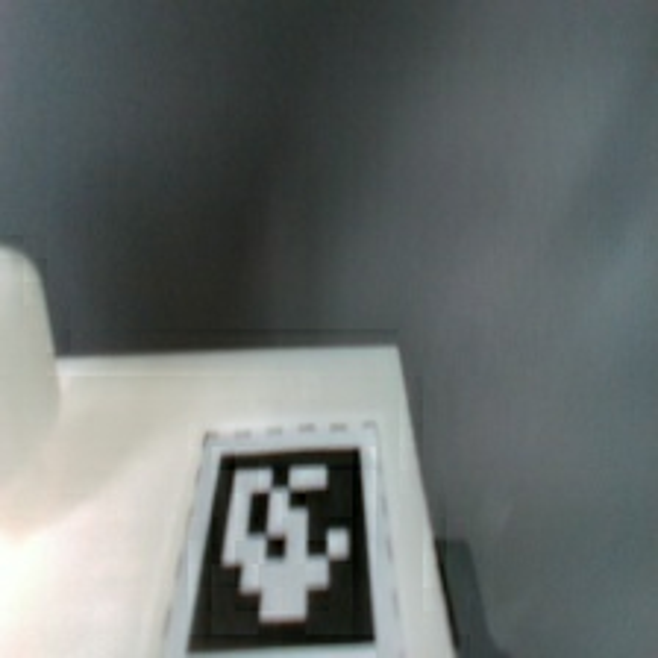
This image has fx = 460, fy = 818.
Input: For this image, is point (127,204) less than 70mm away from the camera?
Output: No.
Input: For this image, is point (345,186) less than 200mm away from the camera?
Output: Yes.
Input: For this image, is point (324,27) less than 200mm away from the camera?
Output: Yes.
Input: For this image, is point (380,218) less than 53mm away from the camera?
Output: No.
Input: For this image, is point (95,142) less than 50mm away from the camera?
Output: No.
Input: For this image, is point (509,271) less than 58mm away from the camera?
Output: No.
